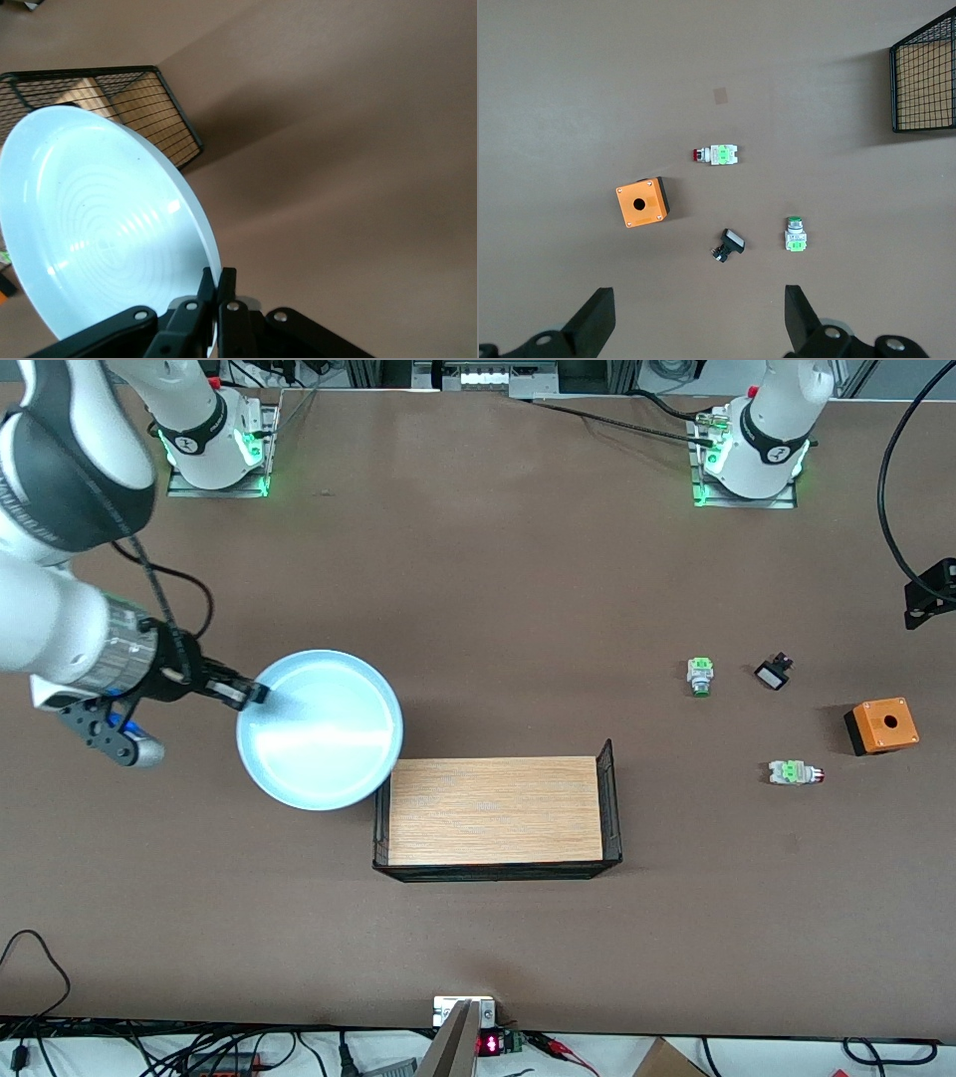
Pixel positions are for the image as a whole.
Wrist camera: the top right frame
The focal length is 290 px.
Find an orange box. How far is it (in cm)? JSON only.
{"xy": [640, 203], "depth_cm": 53.0}
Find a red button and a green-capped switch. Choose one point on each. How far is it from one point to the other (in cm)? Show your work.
Red button: at (719, 154), depth ≈ 53.9 cm
Green-capped switch: at (796, 235), depth ≈ 55.4 cm
Difference in the image plane ≈ 21.2 cm
Depth difference = 55.4 - 53.9 = 1.5 cm
Total distance = sqrt(difference in the image plane^2 + depth difference^2) = sqrt(21.2^2 + 1.5^2) = 21.3 cm
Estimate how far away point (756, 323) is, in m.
0.614
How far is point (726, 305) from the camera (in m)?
0.611
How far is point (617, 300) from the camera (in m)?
0.619
